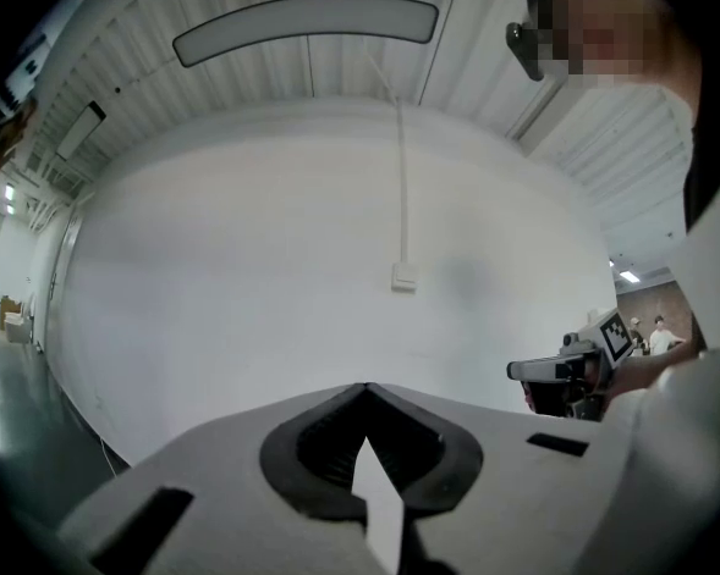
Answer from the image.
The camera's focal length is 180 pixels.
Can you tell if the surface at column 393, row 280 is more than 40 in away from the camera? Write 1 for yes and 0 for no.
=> 0
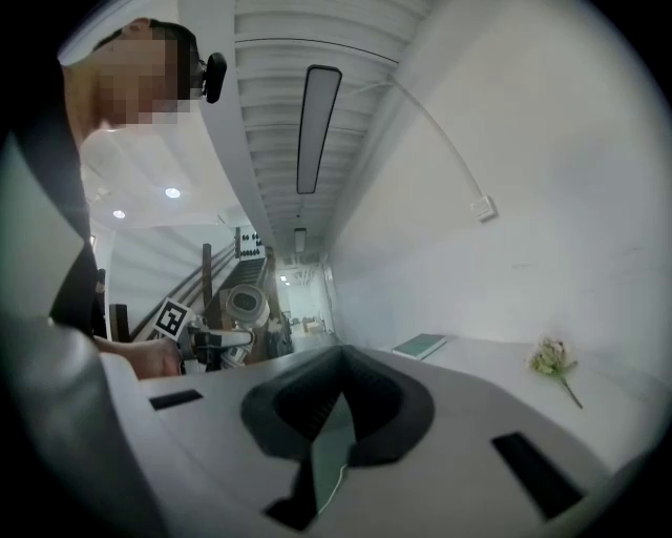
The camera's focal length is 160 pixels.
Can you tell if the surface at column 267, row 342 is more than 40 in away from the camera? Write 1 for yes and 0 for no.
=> 1
